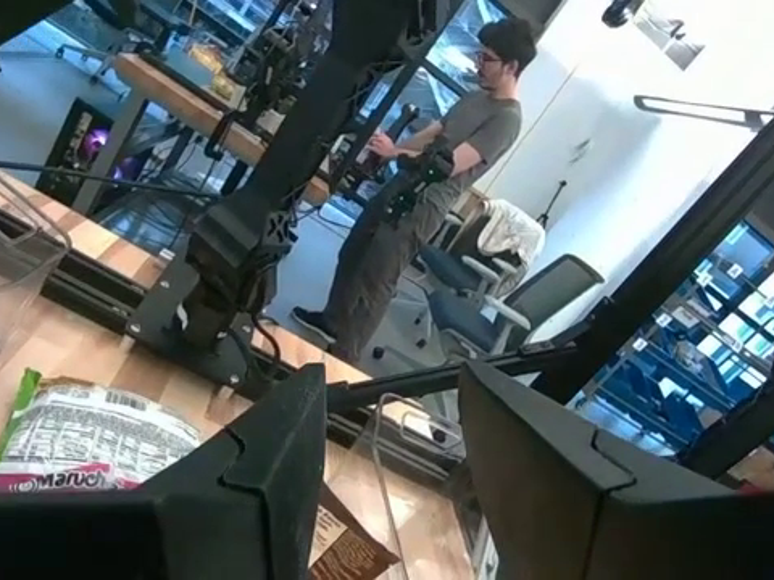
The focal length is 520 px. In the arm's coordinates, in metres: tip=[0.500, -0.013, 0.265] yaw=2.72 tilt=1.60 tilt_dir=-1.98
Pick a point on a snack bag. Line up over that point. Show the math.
Snack bag: pixel (94, 437)
Spot straight below the gripper: below the image
Error right in the image ~ -0.073 m
Error up in the image ~ 0.200 m
Image right, in the arm's axes = (cos(yaw), sin(yaw)) = (cos(2.72), sin(2.72)) = (-0.912, 0.409)
Image up, in the arm's axes = (-sin(yaw), cos(yaw)) = (-0.409, -0.912)
Move = error right * image right + error up * image up = -0.073 * (-0.912, 0.409) + 0.200 * (-0.409, -0.912) = (-0.015, -0.212) m
Goal = tip + move = (0.500, -0.013) + (-0.015, -0.212) = (0.485, -0.225) m
Length of the move = sqrt((-0.015)**2 + (-0.212)**2) = 0.213 m
Lined up already (within 0.02 m)? 0.213 >= 0.02, so no
